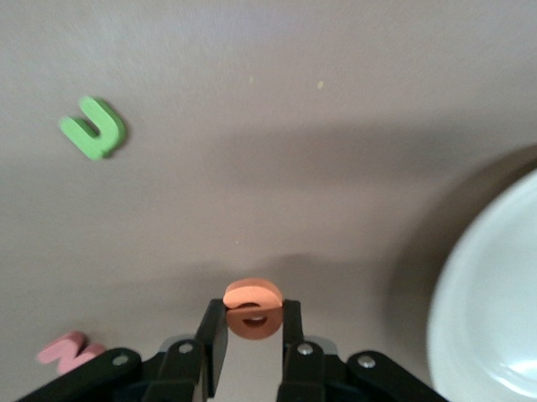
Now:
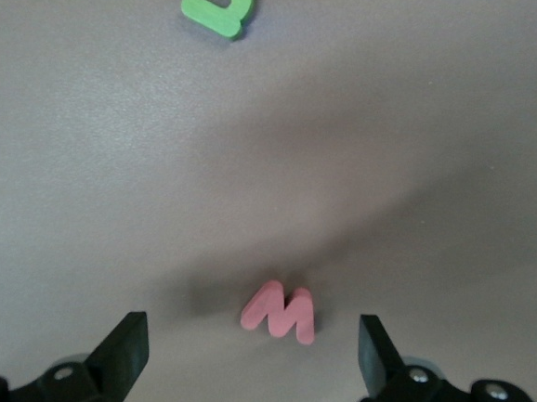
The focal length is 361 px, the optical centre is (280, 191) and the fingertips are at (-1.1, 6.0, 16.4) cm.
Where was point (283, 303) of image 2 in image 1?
[75, 353]
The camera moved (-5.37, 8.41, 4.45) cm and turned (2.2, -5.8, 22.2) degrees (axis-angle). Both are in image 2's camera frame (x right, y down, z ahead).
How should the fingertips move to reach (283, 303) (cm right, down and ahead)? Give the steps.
Same point in image 1: (75, 353)
Lens distortion: small
Without the rotation = (75, 353) rotated by (-2.2, 5.8, -22.2) degrees = (192, 420)
Parallax in y = 420 - 303 = 117 px
Pixels from centre = 420 - 191 = 229 px
Depth = (focal length * move down - pixels from centre * move ahead) / parallax = (361 * 8.41 - 229 * 4.45) / 117 = (3036.01 - 1019.05) / 117 = 2016.96 / 117 = 17.2 cm
Right of the camera = (x - centre x) * depth / focal length = (283 - 280) * 17.2 / 361 = 0.1 cm
Down from the camera = (y - centre y) * depth / focal length = (303 - 191) * 17.2 / 361 = 5.3 cm
From the fingertips = (right, down, depth) - fingertips = (0.1, 5.3, 17.2) - (-1.1, 6.0, 16.4) = (1.2, -0.7, 0.8) cm
Between the fingers? maybe
